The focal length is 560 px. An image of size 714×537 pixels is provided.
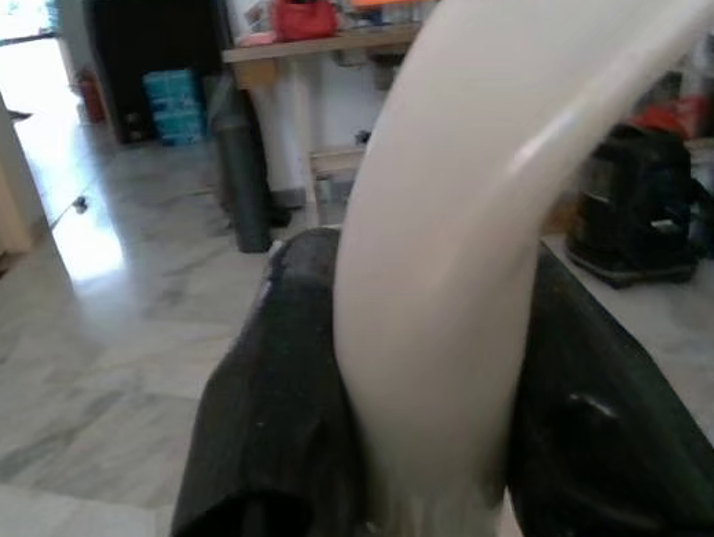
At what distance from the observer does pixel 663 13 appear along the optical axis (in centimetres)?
7.9

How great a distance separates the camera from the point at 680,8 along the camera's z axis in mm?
79

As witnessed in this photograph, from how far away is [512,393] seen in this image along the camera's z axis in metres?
0.065

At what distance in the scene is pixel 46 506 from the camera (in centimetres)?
96.8

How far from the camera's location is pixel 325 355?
0.065 meters

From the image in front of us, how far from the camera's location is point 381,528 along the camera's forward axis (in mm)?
68

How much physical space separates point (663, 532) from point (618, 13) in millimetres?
75

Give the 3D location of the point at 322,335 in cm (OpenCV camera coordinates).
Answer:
(-0.4, 0.8, 6.7)

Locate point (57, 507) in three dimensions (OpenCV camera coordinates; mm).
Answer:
(-516, 410, 963)

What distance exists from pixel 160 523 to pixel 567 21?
3.339 ft

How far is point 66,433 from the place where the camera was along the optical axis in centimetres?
112.0

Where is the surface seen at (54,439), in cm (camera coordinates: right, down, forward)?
(-60.0, 33.9, 110.4)

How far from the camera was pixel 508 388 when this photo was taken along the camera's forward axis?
0.064 m

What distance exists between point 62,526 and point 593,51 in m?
1.099

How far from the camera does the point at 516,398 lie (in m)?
0.066
